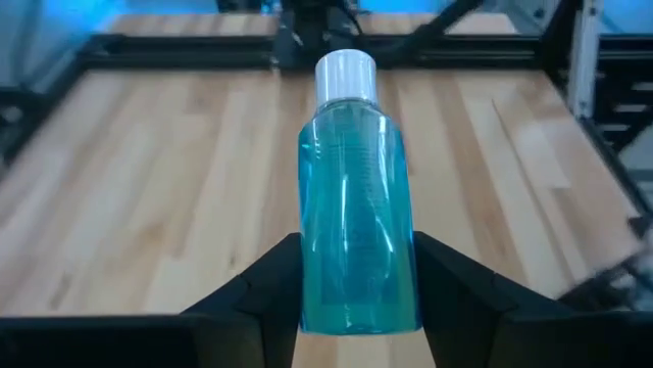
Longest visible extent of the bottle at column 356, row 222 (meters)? 0.089 meters.
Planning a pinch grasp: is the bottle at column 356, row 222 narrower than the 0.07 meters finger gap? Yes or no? Yes.
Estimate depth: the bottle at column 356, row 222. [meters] 0.092 meters.
